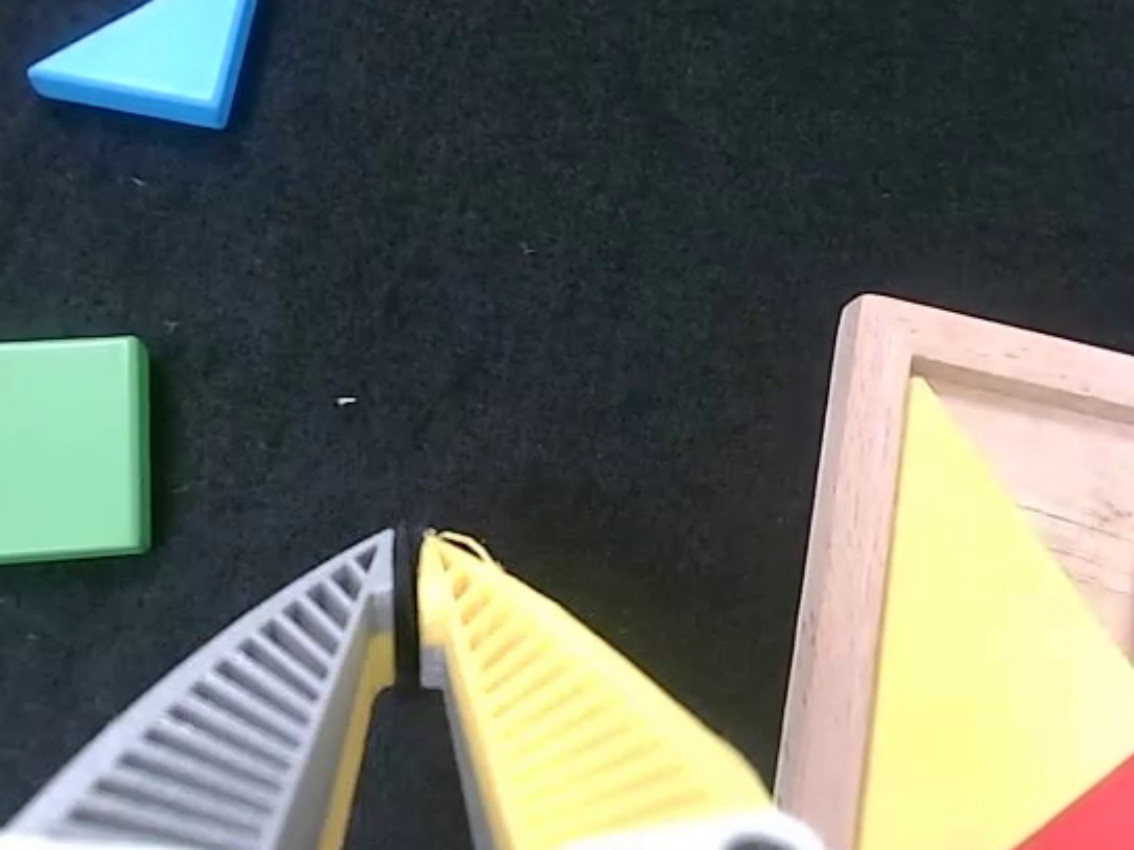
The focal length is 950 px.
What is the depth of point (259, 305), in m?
0.168
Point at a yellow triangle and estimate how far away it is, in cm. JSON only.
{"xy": [978, 638], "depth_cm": 15.9}
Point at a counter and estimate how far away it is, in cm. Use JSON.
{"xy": [603, 178], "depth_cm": 17.7}
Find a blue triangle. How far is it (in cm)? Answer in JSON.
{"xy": [167, 51], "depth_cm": 17.1}
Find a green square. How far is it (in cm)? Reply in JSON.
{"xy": [30, 451], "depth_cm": 15.1}
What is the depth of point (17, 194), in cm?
17.0
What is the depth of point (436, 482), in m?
0.162
